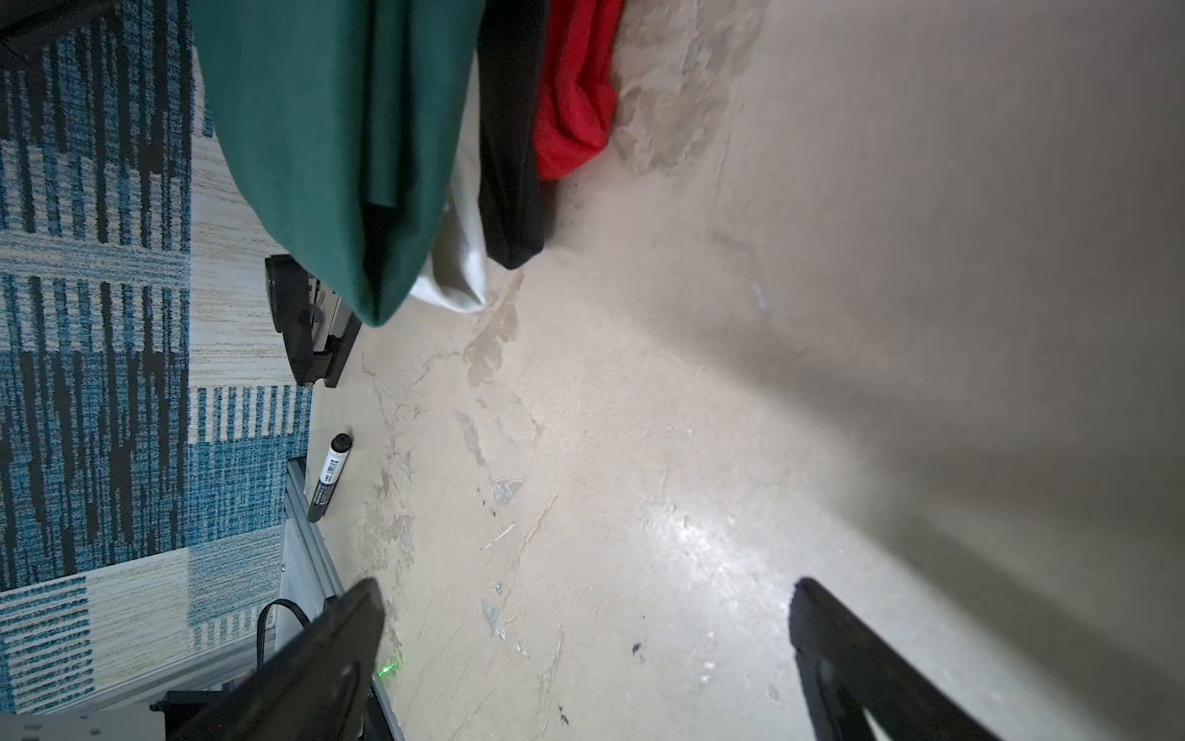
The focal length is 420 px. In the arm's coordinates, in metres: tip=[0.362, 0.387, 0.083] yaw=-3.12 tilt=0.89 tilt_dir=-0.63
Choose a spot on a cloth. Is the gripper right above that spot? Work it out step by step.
Cloth: pixel (335, 83)
Spot straight below the gripper: (714, 527)
Offset right in the picture ~ -0.057 m
Offset up in the picture ~ 0.122 m
Picture right, in the arm's axes = (cos(yaw), sin(yaw)) = (cos(-3.12), sin(-3.12)) = (-1.000, -0.022)
Picture up, in the arm's axes = (-sin(yaw), cos(yaw)) = (0.022, -1.000)
Move = offset right * picture right + offset up * picture up = -0.057 * (-1.000, -0.022) + 0.122 * (0.022, -1.000) = (0.060, -0.121) m
Target = tip + move = (0.362, 0.387) + (0.060, -0.121) = (0.422, 0.266) m
Length of the move = sqrt(0.060**2 + (-0.121)**2) = 0.135 m
Lined up (within 0.02 m)? 0.135 >= 0.02, so no
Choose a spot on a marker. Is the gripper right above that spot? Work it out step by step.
Marker: pixel (339, 449)
Spot straight below the gripper: (714, 527)
Offset right in the picture ~ -0.361 m
Offset up in the picture ~ -0.014 m (measured in the arm's xy plane; from this camera angle, the point appears above the landing spot)
Picture right, in the arm's axes = (cos(yaw), sin(yaw)) = (cos(-3.12), sin(-3.12)) = (-1.000, -0.022)
Picture up, in the arm's axes = (-sin(yaw), cos(yaw)) = (0.022, -1.000)
Move = offset right * picture right + offset up * picture up = -0.361 * (-1.000, -0.022) + (-0.014) * (0.022, -1.000) = (0.361, 0.022) m
Target = tip + move = (0.362, 0.387) + (0.361, 0.022) = (0.723, 0.409) m
Length of the move = sqrt(0.361**2 + 0.022**2) = 0.362 m
Lined up (within 0.02 m)? 0.362 >= 0.02, so no
